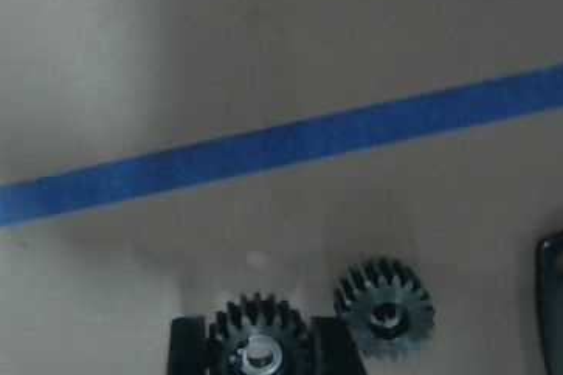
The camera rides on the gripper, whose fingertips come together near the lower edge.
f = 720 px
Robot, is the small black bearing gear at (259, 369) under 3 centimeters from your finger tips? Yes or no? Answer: Yes.
